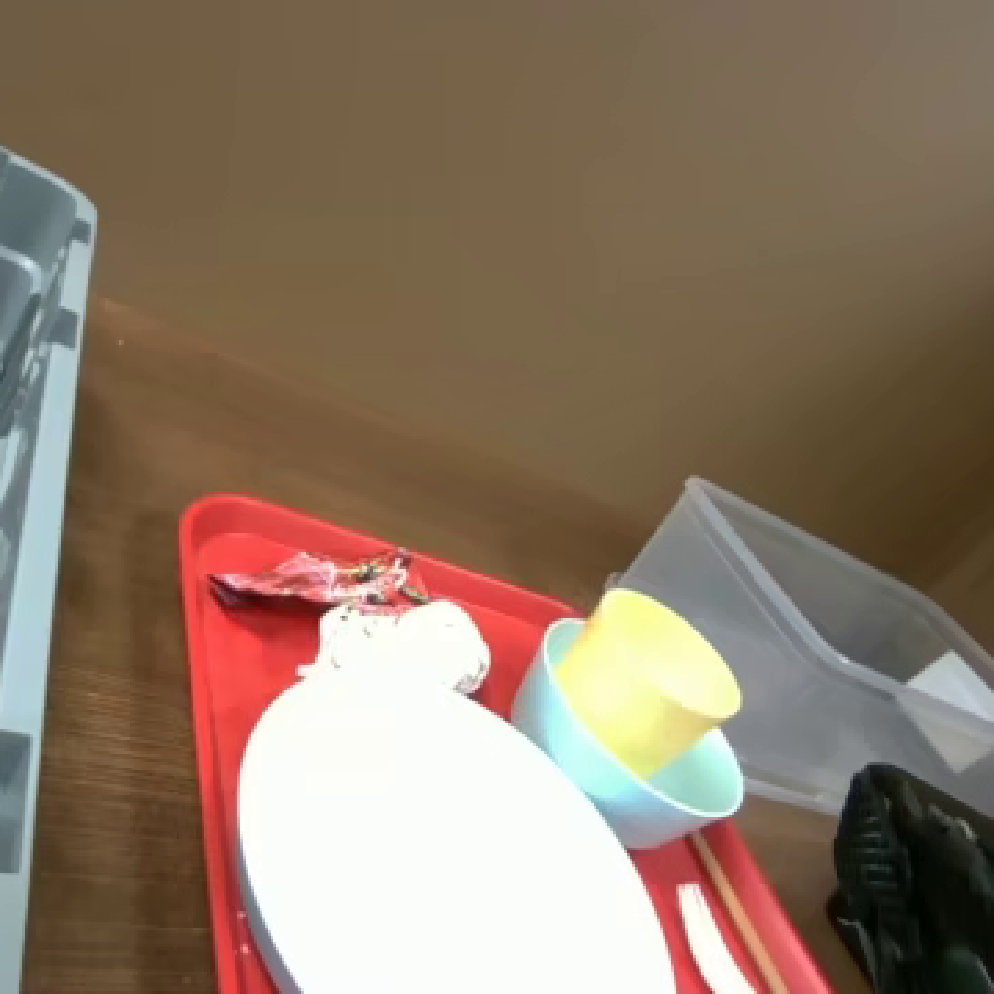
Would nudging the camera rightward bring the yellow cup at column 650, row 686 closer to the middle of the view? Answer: yes
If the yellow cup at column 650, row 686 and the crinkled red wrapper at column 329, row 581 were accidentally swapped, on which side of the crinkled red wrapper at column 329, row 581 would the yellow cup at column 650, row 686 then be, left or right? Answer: left
